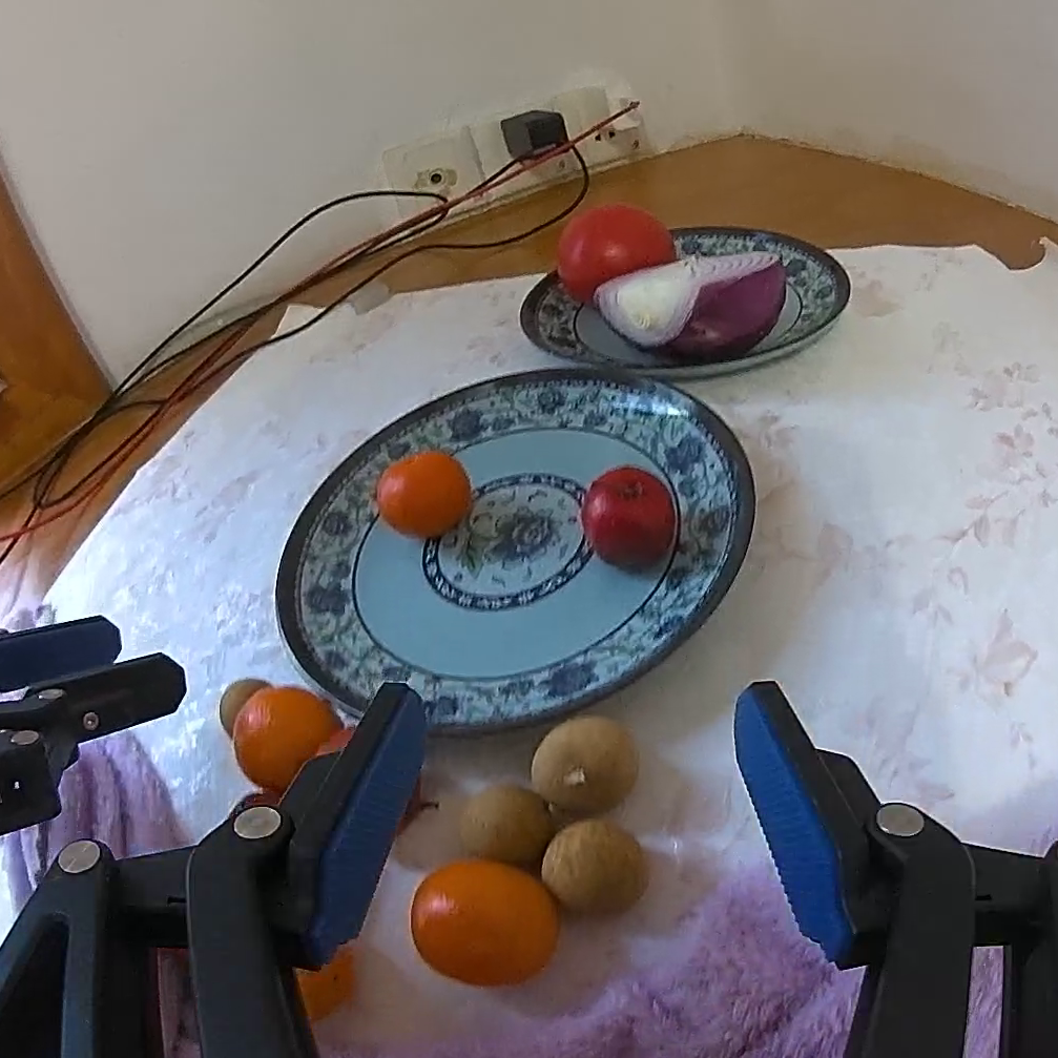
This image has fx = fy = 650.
[request] Width across the red apple at (625, 507), please. Tell me briefly.
[reply] Close to 3.0 cm.
[request] Which is closer to where the photo was taken from, the small plate at (561, 327) or the red apple at (625, 507)? Answer in a sentence.
[reply] The red apple is in front.
